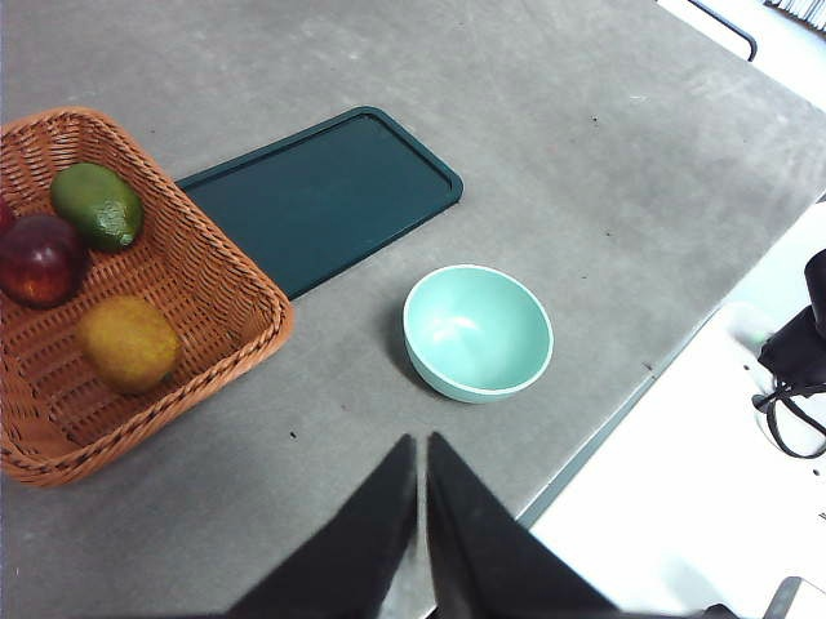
(1) Estimate the green fruit at (97,205)'s real width, not how big it looks in the image. Answer in centimeters.
Solution: 5.0 cm
(2) What does the green fruit at (97,205) measure lengthwise (centimeters)?
Solution: 7.5 cm
(3) Please compute the straight-line distance between the empty mint-teal bowl at (478,330) and the dark purple-red fruit at (39,258). Answer in centimeters.
Solution: 33.5 cm
(4) What's farther from the viewpoint: the green fruit at (97,205) or the empty mint-teal bowl at (478,330)?
Solution: the empty mint-teal bowl
